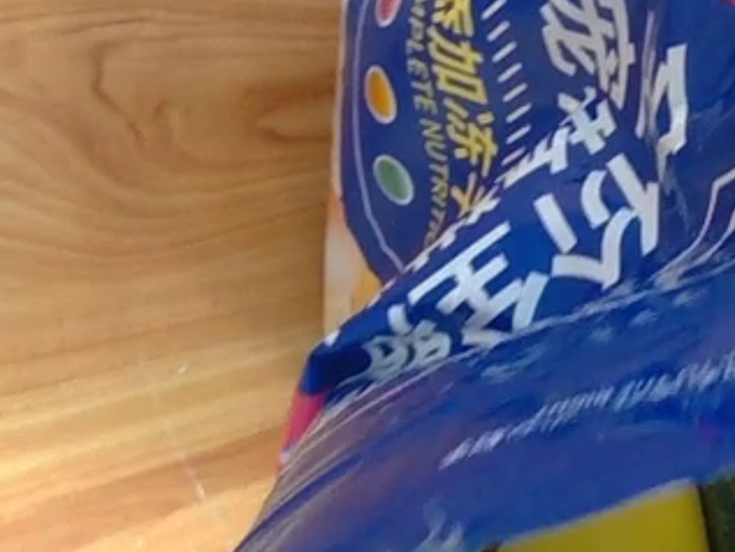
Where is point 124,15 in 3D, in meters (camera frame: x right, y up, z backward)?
(-0.056, 0.062, -0.263)

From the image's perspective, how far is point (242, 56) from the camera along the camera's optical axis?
28.4 cm

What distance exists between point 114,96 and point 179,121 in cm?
1.8

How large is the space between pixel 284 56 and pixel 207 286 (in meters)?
0.07

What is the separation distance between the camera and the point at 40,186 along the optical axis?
0.831ft

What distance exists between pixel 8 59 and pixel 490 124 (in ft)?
0.41

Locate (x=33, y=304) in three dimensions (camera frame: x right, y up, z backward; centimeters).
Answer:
(-7.4, -0.7, -25.3)

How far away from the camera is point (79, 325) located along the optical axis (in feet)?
0.85

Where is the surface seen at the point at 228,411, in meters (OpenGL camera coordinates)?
(-0.036, -0.037, -0.286)

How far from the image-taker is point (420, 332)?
0.14 m

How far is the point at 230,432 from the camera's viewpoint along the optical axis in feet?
0.94

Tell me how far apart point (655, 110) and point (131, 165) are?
0.17 meters

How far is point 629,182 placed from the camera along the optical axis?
12.7cm

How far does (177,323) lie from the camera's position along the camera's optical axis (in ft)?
0.91

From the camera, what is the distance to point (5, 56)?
0.25m

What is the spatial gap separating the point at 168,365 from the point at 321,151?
2.92 inches

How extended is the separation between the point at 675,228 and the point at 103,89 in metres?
0.18

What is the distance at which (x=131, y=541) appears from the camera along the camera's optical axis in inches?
10.65
